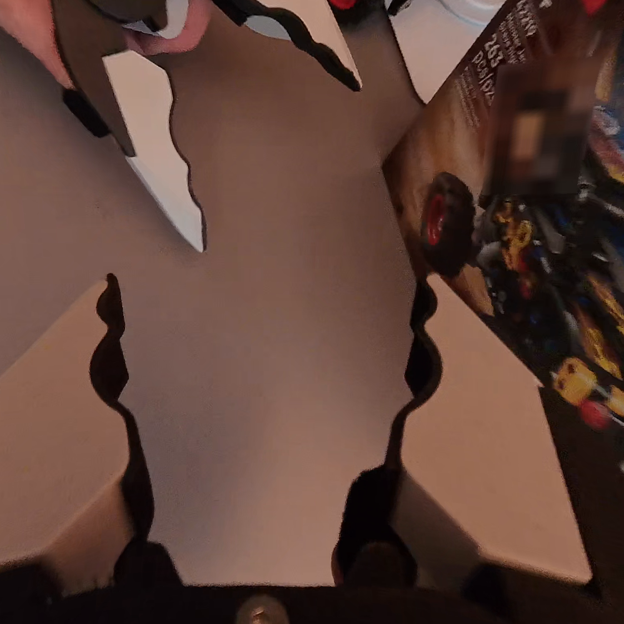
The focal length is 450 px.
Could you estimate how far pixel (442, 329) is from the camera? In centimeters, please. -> 10.7 centimeters
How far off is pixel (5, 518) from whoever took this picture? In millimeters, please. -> 59 millimeters
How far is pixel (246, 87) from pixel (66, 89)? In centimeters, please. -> 13.0 centimeters
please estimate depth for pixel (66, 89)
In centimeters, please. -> 20.5 centimeters
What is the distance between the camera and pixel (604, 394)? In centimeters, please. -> 19.1 centimeters
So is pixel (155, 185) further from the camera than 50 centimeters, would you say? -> no
